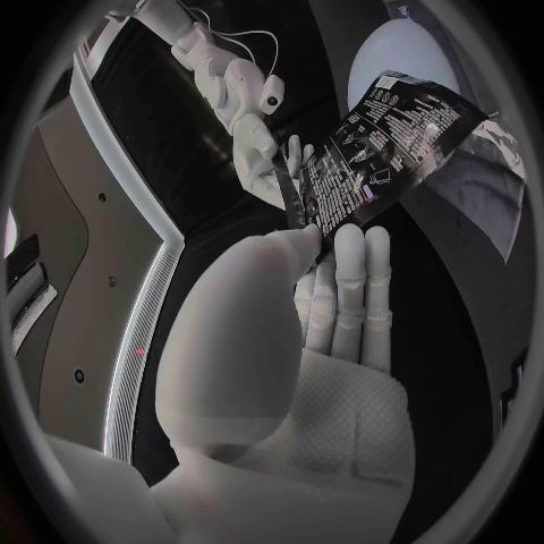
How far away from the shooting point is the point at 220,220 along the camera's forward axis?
129.9cm

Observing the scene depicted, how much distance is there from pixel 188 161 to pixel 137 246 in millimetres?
776

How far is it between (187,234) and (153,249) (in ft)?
1.352

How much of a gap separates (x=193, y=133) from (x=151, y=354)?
1547 millimetres

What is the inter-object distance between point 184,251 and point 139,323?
2.423 feet

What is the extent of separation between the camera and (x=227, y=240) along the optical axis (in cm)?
109.6

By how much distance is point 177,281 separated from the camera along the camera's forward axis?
1259 mm

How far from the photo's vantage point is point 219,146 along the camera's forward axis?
102.5 cm

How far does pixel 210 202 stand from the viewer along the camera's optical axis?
4.295ft

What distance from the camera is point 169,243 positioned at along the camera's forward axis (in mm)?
1357

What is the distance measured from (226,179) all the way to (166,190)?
68.7cm

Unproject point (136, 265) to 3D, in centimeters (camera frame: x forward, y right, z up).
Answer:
(103.9, -123.6, 6.1)

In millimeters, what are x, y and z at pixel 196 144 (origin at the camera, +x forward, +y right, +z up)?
(1006, -652, 870)

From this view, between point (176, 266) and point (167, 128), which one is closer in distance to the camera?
point (167, 128)

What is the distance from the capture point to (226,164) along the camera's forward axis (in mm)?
1105

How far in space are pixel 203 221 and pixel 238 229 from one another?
606mm

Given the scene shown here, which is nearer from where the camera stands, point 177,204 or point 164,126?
point 164,126

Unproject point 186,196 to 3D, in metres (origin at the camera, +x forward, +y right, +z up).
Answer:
(1.277, -0.862, 0.609)

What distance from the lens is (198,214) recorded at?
1.391 metres

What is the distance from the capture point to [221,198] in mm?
1282
